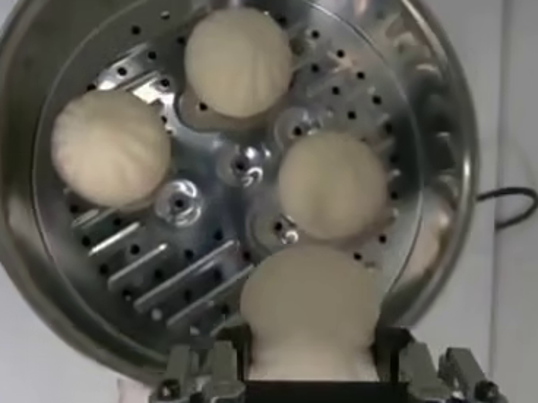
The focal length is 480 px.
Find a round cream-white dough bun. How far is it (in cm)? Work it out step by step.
Pixel: (240, 57)
Opposite edges: (238, 8), (238, 117)
Size in the image = 117 - 8 = 109 px
True size ≈ 7.3 cm
Distance = focal length · true size / size in the image = 480 · 7.3 / 109 = 32.1 cm
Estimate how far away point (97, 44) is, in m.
0.343
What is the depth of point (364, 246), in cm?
35.7
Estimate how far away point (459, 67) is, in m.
0.306
